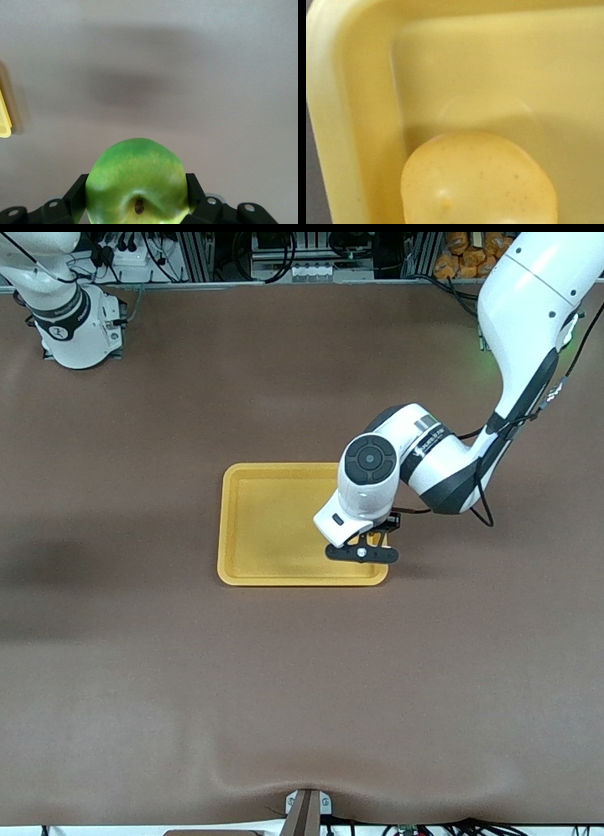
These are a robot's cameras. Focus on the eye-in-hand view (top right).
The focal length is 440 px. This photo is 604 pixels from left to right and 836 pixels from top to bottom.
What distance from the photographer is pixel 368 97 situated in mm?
184

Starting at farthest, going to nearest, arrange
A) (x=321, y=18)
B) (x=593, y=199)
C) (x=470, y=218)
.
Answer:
(x=593, y=199) → (x=321, y=18) → (x=470, y=218)

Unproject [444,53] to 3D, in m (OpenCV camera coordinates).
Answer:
(-0.004, -0.024, 0.181)

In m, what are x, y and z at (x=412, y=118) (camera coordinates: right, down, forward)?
(-0.017, 0.003, 0.192)

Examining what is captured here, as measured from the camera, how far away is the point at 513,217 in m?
0.133

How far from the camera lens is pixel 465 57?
18.0 cm

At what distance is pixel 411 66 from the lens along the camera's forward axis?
0.184 m

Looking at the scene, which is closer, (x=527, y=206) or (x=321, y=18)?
(x=527, y=206)

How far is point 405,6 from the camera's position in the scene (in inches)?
6.72

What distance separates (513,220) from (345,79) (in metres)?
0.088

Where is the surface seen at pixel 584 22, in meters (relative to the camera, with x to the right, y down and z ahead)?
(0.051, -0.035, 0.169)

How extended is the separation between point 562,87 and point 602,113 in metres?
0.020

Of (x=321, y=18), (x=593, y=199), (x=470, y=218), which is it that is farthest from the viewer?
(x=593, y=199)

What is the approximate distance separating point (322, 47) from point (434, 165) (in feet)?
0.216

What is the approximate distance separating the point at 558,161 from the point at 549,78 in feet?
0.121

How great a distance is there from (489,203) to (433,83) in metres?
0.068

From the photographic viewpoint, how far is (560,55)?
174 mm

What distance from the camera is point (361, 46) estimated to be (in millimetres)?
177

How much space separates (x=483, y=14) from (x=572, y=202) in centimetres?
9.0

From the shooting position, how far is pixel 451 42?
0.587 feet

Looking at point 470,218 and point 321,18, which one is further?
point 321,18

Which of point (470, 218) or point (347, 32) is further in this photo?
point (347, 32)

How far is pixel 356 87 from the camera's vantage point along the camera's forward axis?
0.181 meters
